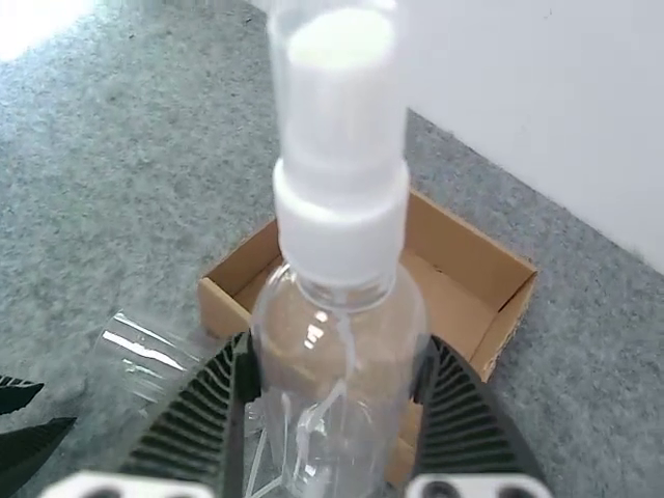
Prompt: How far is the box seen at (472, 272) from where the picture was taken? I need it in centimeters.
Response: The scene depth at the box seen at (472, 272) is 34.2 centimeters.

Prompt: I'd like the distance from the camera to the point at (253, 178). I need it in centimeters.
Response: The distance from the camera to the point at (253, 178) is 37.6 centimeters.

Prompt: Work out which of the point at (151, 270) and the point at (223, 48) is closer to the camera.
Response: In the comparison between the point at (151, 270) and the point at (223, 48), the closer to the camera is the point at (151, 270).

